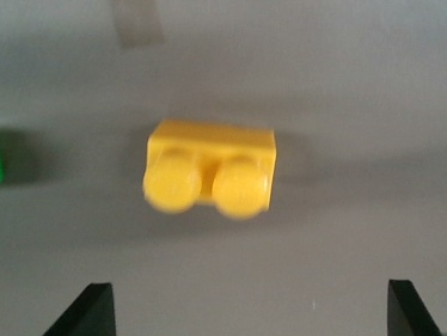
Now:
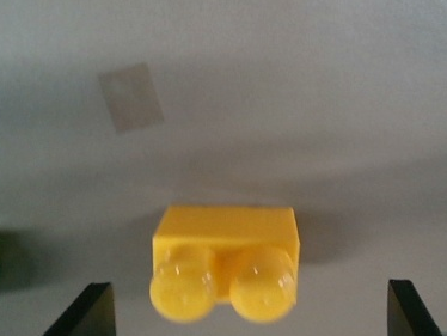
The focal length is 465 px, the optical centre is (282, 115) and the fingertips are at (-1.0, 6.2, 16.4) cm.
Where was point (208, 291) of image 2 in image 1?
[194, 185]
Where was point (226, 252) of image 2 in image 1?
[212, 156]
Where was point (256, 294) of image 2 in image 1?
[234, 191]
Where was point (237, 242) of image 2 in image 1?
[222, 148]
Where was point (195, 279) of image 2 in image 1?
[183, 175]
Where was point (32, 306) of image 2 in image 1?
[35, 201]
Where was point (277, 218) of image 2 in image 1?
[259, 134]
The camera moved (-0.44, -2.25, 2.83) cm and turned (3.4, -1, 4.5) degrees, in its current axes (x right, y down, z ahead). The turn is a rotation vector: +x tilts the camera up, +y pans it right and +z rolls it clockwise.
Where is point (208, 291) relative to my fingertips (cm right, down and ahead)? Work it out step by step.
Same point in image 1: (194, 185)
Lens distortion: small
With the camera's turn undone = (194, 185) rotated by (-3.4, 1, -4.5) degrees = (208, 220)
Shift in y = 220 - 291 = -71 px
Pixels from centre = 220 - 115 = 105 px
Depth = (focal length * move down - pixels from centre * move ahead) / shift = (465 * (-2.25) - 105 * 2.83) / (-71) = (-1046.25 - 297.15) / (-71) = -1343.4 / (-71) = 18.9 cm
Right of the camera = (x - centre x) * depth / focal length = (208 - 282) * 18.9 / 465 = -3.0 cm
Down from the camera = (y - centre y) * depth / focal length = (291 - 115) * 18.9 / 465 = 7.2 cm
From the fingertips = (right, down, depth) - fingertips = (-3.0, 7.2, 18.9) - (-1.0, 6.2, 16.4) = (-2.0, 1.0, 2.5) cm
Between the fingers? no
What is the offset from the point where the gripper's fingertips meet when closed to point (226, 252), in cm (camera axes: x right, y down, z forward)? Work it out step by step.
Same point in image 1: (212, 156)
Lens distortion: small
With the camera's turn undone = (212, 156) rotated by (-3.4, 1, -4.5) degrees = (224, 189)
Shift in y = 189 - 252 = -63 px
Pixels from centre = 189 - 115 = 74 px
Depth = (focal length * move down - pixels from centre * move ahead) / shift = (465 * (-2.25) - 74 * 2.83) / (-63) = (-1046.25 - 209.42) / (-63) = -1255.67 / (-63) = 19.9 cm
Right of the camera = (x - centre x) * depth / focal length = (226 - 282) * 19.9 / 465 = -2.4 cm
Down from the camera = (y - centre y) * depth / focal length = (252 - 115) * 19.9 / 465 = 5.9 cm
From the fingertips = (right, down, depth) - fingertips = (-2.4, 5.9, 19.9) - (-1.0, 6.2, 16.4) = (-1.4, -0.3, 3.5) cm
Between the fingers? no
